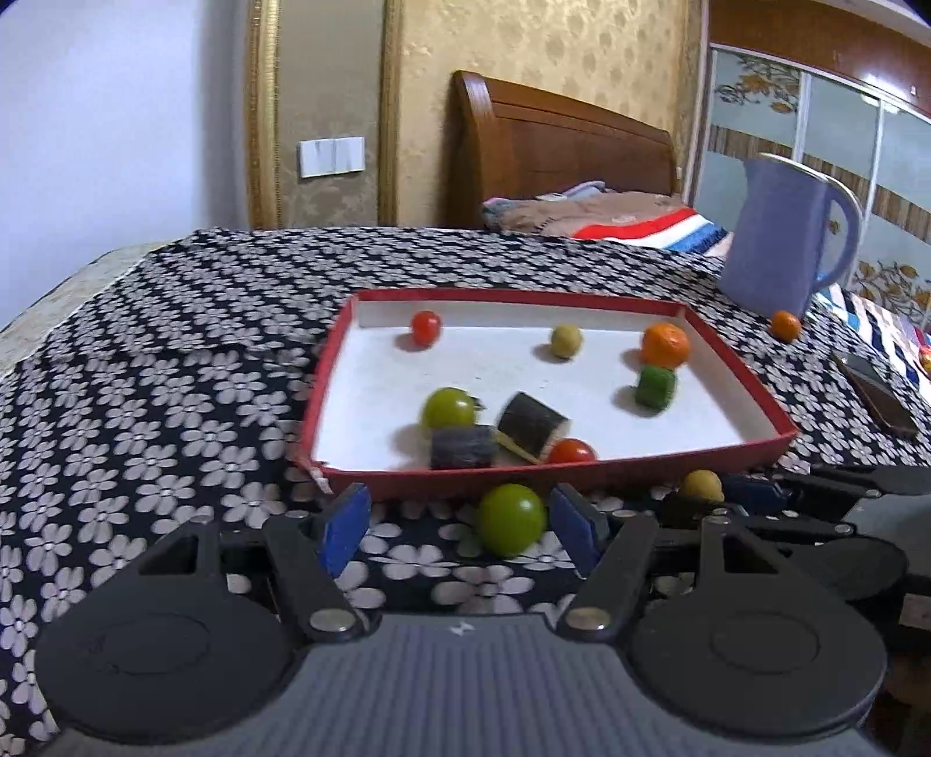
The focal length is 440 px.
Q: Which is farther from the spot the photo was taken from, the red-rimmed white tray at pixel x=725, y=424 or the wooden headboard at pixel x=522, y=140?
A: the wooden headboard
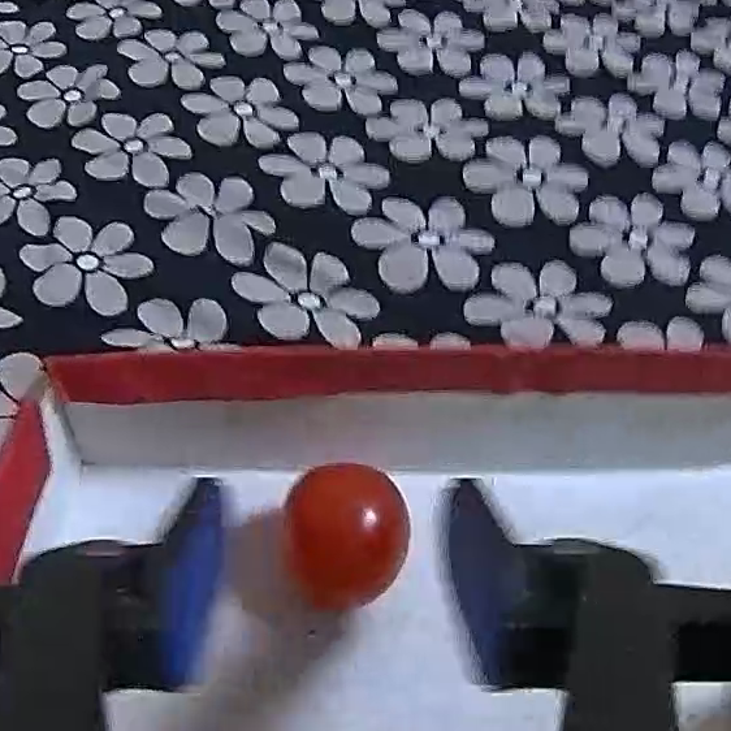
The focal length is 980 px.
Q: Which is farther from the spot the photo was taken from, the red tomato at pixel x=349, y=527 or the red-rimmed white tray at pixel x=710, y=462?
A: the red-rimmed white tray
